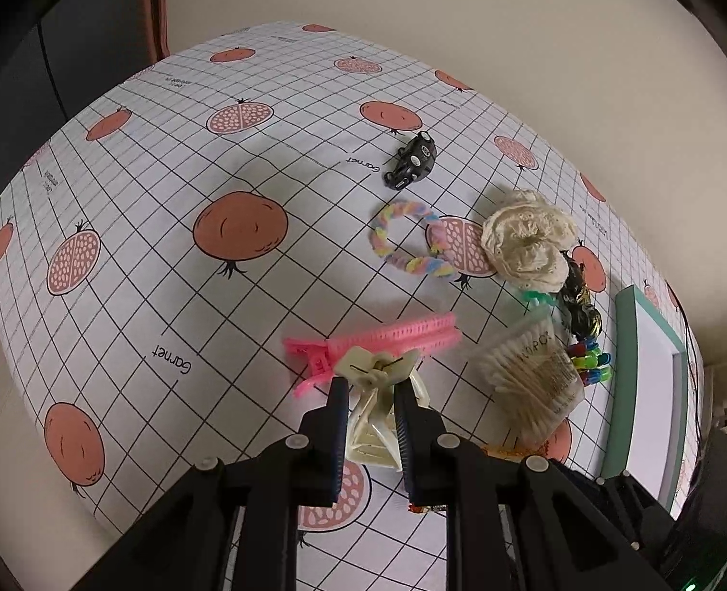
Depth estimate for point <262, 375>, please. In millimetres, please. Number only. 162
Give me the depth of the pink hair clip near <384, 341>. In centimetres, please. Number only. 16.4
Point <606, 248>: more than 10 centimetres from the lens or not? yes
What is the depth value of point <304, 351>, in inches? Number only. 6.7
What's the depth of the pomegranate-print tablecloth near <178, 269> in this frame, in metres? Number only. 0.175
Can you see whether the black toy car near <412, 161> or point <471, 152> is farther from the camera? point <471, 152>
